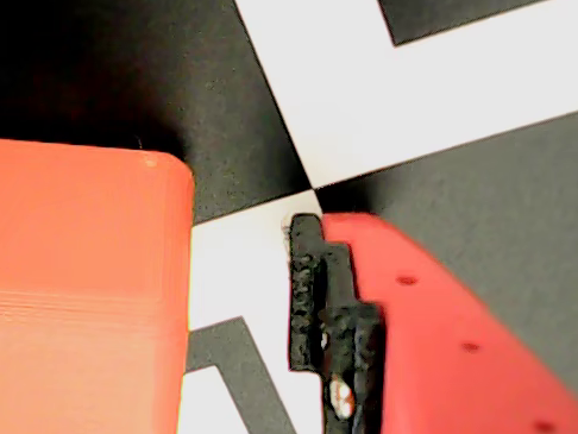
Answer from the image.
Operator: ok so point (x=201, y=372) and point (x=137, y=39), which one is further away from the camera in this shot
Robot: point (x=201, y=372)
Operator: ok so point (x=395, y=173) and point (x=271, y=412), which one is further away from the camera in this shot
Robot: point (x=271, y=412)
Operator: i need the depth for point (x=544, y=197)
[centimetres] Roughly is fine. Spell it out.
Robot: fourteen centimetres
